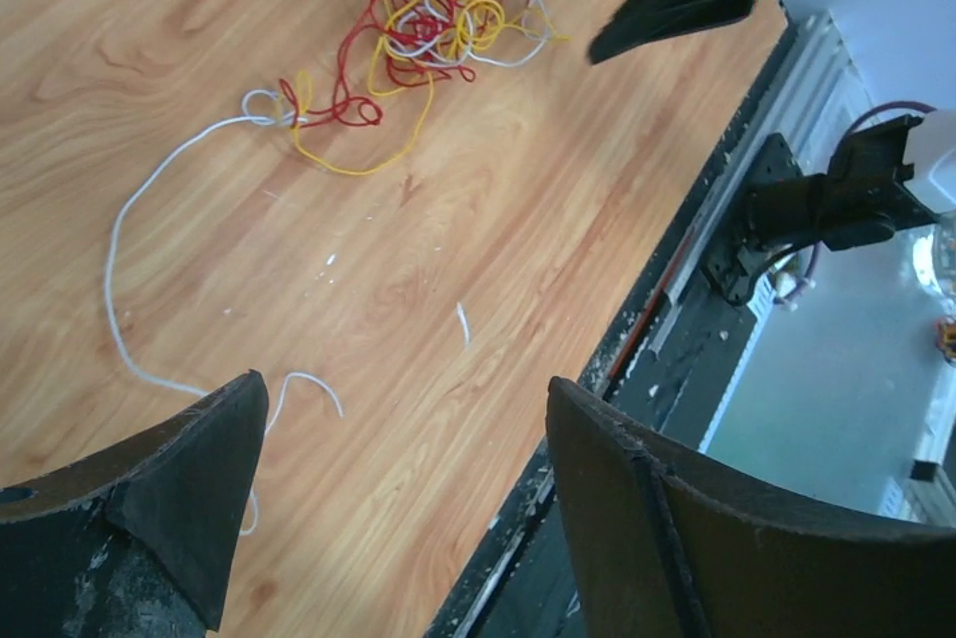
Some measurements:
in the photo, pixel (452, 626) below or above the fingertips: below
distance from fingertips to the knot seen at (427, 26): 32 cm
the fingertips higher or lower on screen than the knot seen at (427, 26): lower
